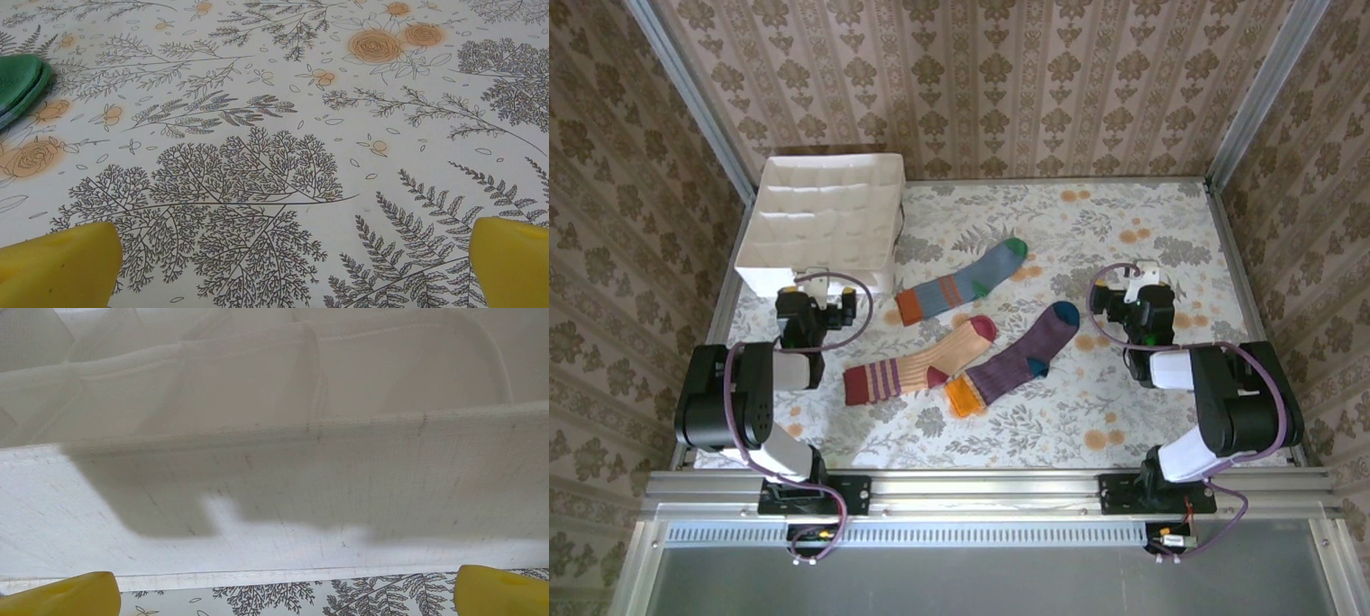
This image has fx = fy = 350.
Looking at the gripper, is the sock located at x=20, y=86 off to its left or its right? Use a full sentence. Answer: To bring the tool in line with the sock located at x=20, y=86, nudge it left.
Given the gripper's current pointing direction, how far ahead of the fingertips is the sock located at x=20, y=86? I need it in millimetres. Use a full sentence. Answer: In the gripper's forward direction, the gap from the tips to the sock located at x=20, y=86 measures 152 mm.
